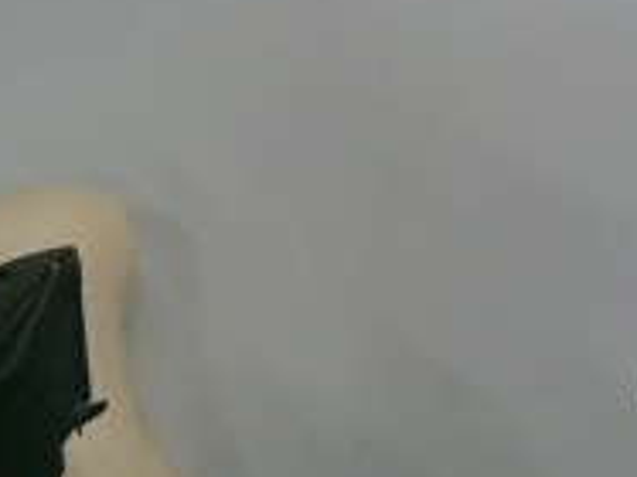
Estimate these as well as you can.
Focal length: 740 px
I'd like to know which is nearer the camera: the spot at column 32, row 236 or the spot at column 257, row 185.
=> the spot at column 32, row 236
I'd like to know which is nearer the camera: the spot at column 519, row 5 or the spot at column 383, row 226.
=> the spot at column 383, row 226
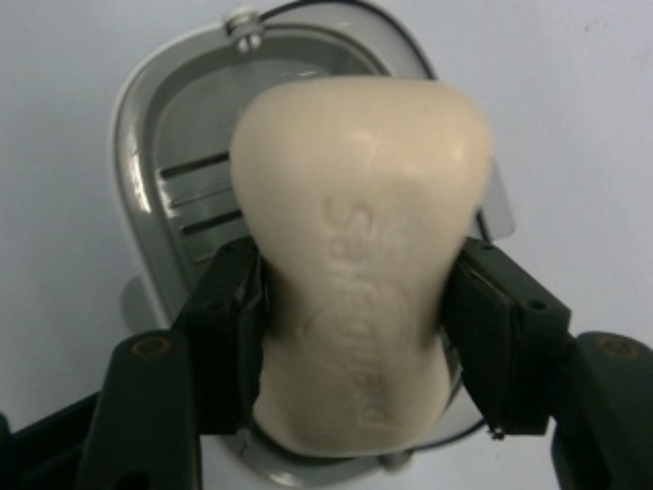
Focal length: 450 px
I'd like to know which is nearer the camera: the spot at column 509, row 160 or the spot at column 88, row 366.
=> the spot at column 88, row 366
I'd like to know which is nearer the camera: the spot at column 35, row 43 or the spot at column 525, row 417.
=> the spot at column 525, row 417
